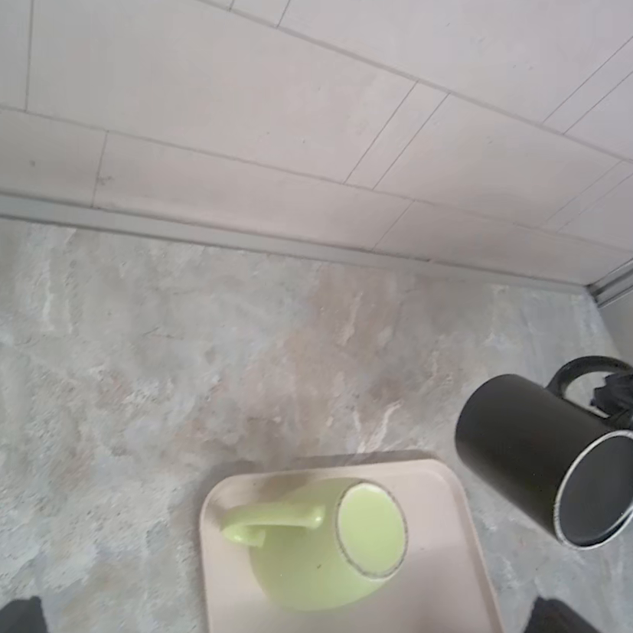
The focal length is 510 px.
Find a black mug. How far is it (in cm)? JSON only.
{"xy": [568, 468], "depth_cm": 31.5}
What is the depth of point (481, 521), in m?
0.51
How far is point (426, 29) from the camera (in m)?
0.41
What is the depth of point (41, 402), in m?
0.37
